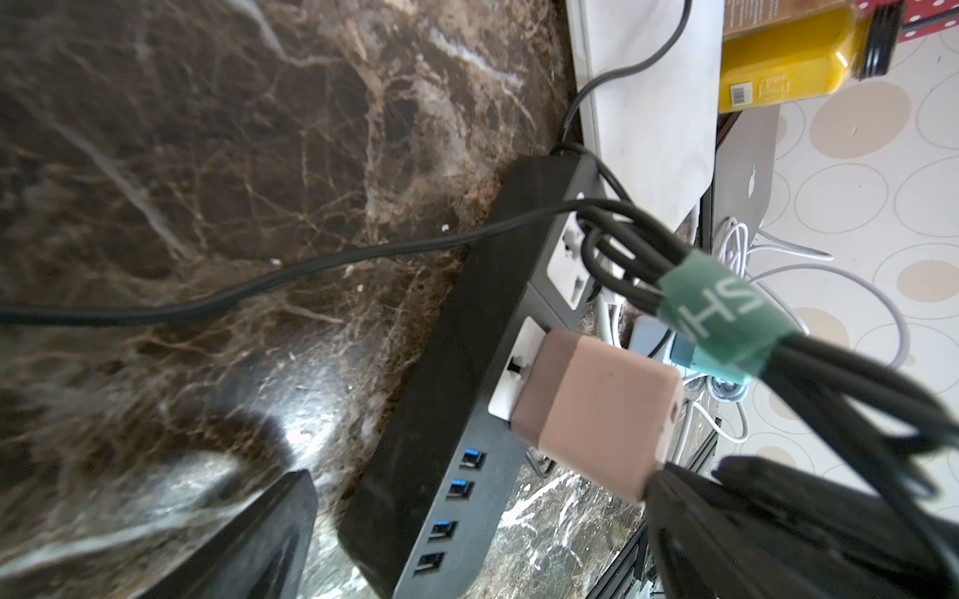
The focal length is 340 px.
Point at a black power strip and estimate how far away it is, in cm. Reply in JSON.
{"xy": [468, 336], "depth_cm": 12.0}
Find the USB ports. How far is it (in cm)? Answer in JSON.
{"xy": [458, 487], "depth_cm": 11.5}
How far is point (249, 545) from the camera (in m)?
0.070
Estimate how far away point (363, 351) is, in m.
0.113
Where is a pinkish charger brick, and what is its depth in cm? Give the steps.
Location: (598, 409)
Edge pixels: (573, 470), (626, 350)
Size in the image = √((626 - 573)² + (470 - 350)²) = 131 px
Actual size ≈ 4.0 cm
Distance = focal length × actual size / size in the image = 340 × 4.0 / 131 = 10.4 cm
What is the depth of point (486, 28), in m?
0.124
